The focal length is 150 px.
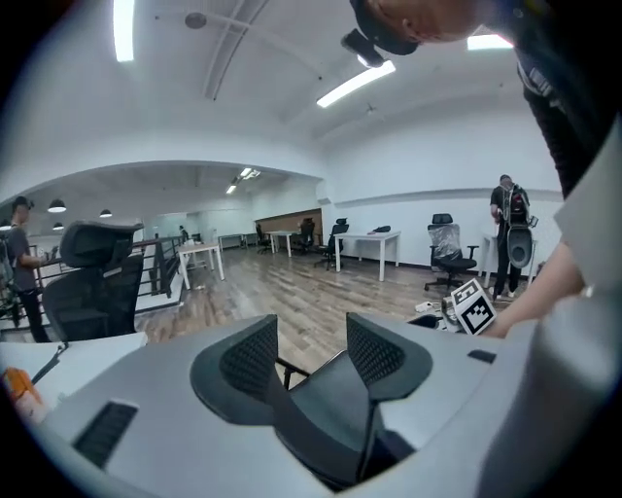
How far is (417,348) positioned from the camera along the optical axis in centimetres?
5.3

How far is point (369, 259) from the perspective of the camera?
131.70 inches

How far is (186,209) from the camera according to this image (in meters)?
4.827

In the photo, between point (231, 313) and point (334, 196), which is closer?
point (231, 313)

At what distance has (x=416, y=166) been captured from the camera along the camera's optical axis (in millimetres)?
2164

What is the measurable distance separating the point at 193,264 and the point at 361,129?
6.015 metres

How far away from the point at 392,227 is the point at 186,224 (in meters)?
7.388

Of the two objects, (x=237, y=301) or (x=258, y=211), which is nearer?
(x=237, y=301)

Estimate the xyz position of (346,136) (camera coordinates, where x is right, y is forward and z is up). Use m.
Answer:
(0.877, 3.025, 2.600)

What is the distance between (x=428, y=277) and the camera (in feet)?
6.711

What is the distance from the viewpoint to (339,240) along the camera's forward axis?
10.258 feet

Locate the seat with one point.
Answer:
[330, 394]

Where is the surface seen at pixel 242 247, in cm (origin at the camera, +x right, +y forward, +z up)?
(-320.3, 650.8, -19.0)

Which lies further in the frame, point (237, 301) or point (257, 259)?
point (257, 259)

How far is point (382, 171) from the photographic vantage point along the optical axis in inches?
104.98

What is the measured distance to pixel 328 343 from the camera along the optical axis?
44.02 inches

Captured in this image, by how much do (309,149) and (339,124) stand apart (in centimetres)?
93.6

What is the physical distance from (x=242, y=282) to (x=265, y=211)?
4.491m
